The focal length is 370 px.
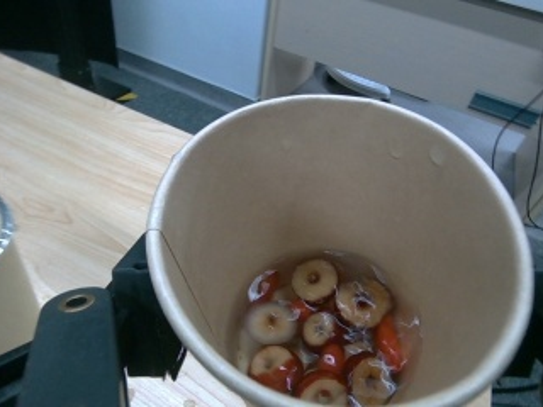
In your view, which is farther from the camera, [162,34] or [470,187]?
[162,34]

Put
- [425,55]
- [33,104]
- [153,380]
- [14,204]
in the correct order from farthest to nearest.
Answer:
[425,55] > [33,104] > [14,204] > [153,380]

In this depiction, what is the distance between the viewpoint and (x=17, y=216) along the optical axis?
13.72 inches

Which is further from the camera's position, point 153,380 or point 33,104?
point 33,104

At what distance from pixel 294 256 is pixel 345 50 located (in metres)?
1.37

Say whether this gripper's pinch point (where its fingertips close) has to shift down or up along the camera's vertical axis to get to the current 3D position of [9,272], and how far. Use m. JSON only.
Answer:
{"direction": "down", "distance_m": 0.027}

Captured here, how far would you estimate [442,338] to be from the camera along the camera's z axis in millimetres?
86

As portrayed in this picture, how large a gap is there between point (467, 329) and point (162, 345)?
0.06 meters

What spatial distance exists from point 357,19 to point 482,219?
53.94 inches

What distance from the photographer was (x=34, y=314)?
0.22m

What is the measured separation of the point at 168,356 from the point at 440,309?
2.59 inches

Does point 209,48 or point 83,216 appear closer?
point 83,216

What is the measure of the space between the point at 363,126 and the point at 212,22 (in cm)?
162.5

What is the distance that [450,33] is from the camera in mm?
1142

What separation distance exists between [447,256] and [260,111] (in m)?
0.06

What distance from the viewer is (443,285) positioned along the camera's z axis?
0.299ft

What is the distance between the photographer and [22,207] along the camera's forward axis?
0.36 m

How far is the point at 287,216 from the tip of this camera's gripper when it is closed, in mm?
17

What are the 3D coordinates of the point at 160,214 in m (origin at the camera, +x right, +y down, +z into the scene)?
(-0.022, 0.002, 0.073)

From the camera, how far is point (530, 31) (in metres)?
1.04

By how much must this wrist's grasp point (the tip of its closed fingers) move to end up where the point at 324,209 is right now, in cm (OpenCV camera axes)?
(0.6, -0.4, 1.5)

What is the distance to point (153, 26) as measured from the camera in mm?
1678

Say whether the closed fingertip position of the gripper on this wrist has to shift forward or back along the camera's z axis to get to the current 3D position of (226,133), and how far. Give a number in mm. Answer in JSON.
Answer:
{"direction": "back", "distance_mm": 22}

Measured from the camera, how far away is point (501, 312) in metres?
0.07

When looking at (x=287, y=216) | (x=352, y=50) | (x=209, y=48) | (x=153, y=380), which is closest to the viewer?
(x=287, y=216)

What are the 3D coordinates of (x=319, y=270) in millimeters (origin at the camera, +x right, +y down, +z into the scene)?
(18, 24, 133)

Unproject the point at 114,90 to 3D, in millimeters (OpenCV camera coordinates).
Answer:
(-709, -512, 1689)
